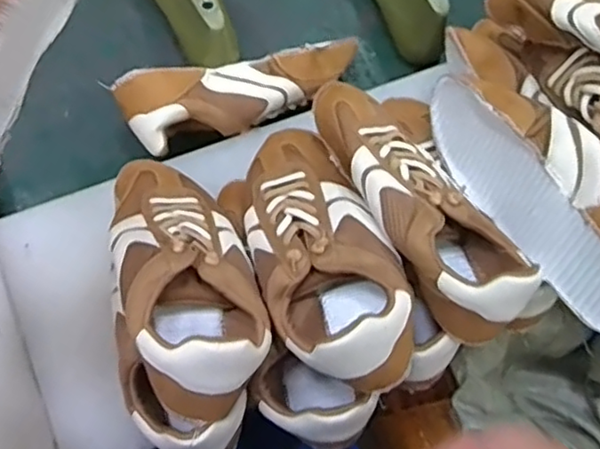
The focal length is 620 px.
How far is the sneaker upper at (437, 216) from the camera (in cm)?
48.6
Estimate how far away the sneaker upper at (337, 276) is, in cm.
48.9
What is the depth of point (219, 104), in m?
0.587
